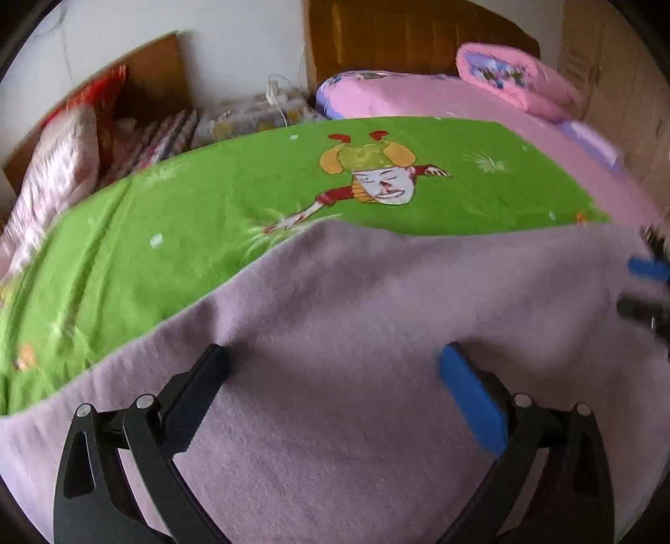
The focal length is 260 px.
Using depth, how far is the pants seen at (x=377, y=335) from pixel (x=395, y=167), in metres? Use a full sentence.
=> A string stretched from the pants seen at (x=377, y=335) to pixel (x=395, y=167) would measure 0.162 m.
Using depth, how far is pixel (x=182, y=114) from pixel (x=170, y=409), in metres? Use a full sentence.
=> A string stretched from pixel (x=182, y=114) to pixel (x=170, y=409) would measure 1.328 m.
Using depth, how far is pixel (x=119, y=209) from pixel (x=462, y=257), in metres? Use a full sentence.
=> A string stretched from pixel (x=119, y=209) to pixel (x=462, y=257) would measure 0.308 m.
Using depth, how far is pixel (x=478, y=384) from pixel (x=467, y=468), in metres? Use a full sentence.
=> A string stretched from pixel (x=478, y=384) to pixel (x=467, y=468) would measure 0.041 m.
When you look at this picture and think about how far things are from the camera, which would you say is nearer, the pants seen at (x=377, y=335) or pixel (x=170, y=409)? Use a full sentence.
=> In the depth comparison of the pants seen at (x=377, y=335) and pixel (x=170, y=409), the closer one is pixel (x=170, y=409).
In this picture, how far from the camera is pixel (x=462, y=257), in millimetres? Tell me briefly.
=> The camera sees pixel (x=462, y=257) at a depth of 134 mm.
